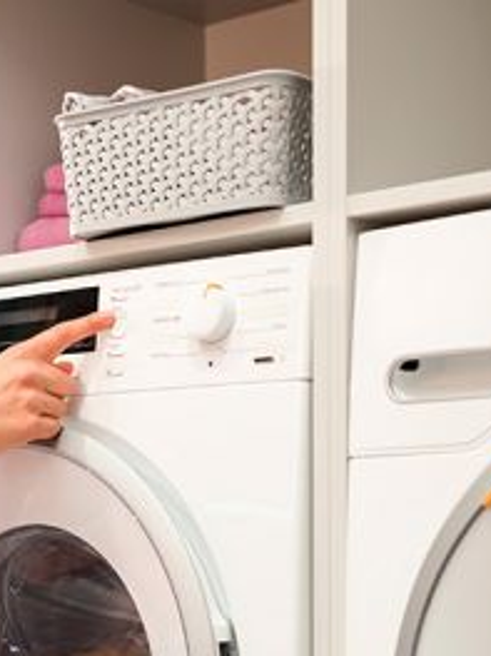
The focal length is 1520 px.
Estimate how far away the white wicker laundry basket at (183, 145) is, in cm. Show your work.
Edges: (62, 169), (313, 138)
Actual size ≈ 22.0 cm
Apparent size = √((313 - 62)² + (169 - 138)²) = 253 px
Depth = focal length · actual size / apparent size = 1520 · 22.0 / 253 = 132.2 cm
